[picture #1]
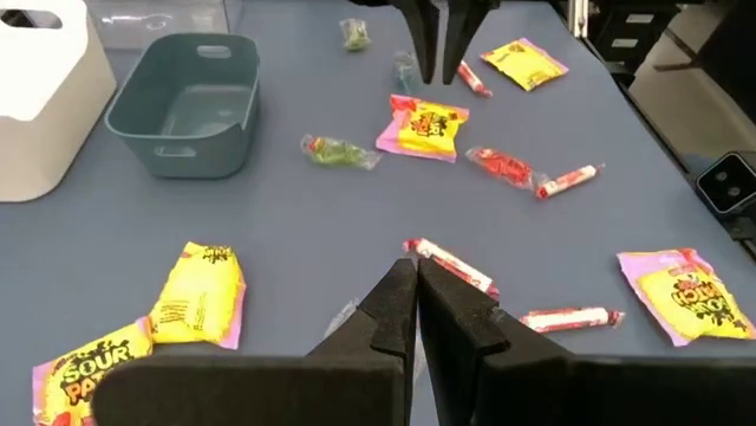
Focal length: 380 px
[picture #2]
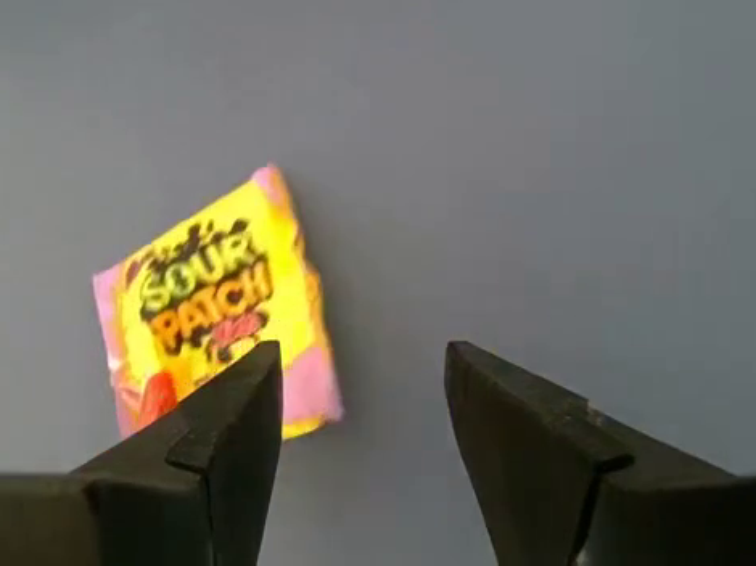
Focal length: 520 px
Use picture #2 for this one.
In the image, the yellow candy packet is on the left.
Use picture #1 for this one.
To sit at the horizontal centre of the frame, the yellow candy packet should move right.
